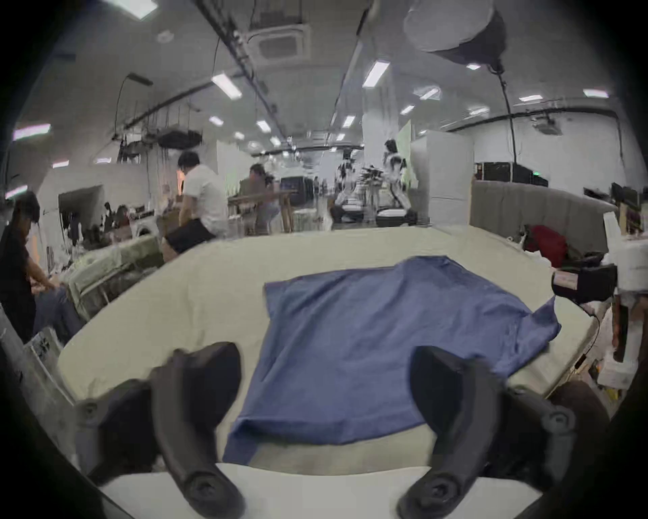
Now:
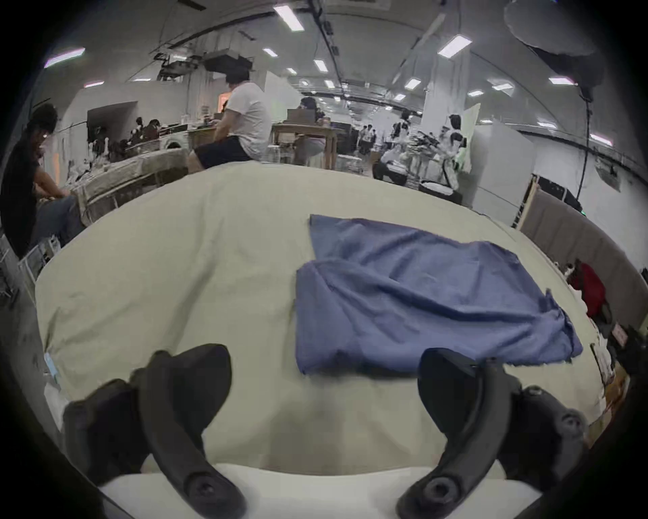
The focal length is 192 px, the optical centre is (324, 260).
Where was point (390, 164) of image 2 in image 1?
[345, 205]
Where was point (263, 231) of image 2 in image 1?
[232, 304]
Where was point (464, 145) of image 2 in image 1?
[404, 165]
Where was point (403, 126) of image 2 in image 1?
[347, 166]
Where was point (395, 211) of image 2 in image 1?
[334, 258]
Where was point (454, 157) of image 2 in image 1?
[399, 179]
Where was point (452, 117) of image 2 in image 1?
[387, 143]
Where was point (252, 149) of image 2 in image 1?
[215, 227]
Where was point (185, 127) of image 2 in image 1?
[152, 212]
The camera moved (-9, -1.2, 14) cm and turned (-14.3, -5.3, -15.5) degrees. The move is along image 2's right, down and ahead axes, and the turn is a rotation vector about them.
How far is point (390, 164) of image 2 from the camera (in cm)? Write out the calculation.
Match in image 1: (345, 205)
Lens distortion: too large to triangulate
Depth by eye ≈ 326.8 cm
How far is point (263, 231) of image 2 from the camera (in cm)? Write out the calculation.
Match in image 1: (232, 304)
Lens distortion: too large to triangulate
Depth by eye ≈ 34.2 cm
